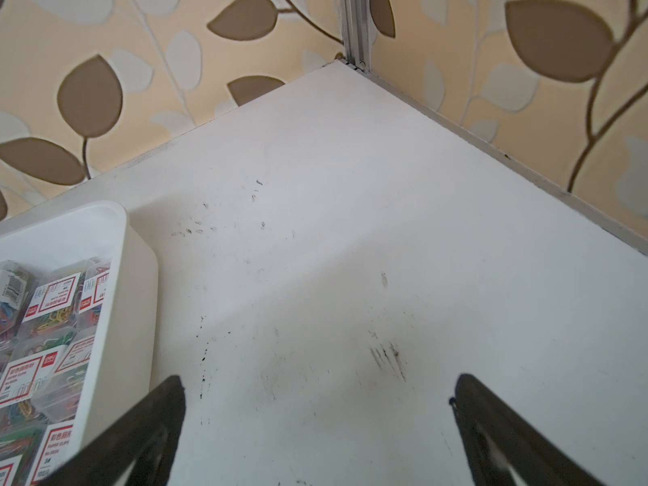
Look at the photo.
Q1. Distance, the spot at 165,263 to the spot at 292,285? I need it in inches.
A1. That's roughly 6.1in.

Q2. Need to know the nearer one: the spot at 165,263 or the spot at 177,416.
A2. The spot at 177,416, by the look of it.

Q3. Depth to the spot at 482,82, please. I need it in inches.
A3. Roughly 13.5in from the viewpoint.

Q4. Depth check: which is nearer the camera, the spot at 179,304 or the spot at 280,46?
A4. I'd say the spot at 179,304.

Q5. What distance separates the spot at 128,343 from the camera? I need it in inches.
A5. Approximately 7.9in.

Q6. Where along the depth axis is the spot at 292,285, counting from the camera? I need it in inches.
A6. Around 9.9in.

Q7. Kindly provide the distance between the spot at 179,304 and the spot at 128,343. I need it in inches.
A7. roughly 2.6in

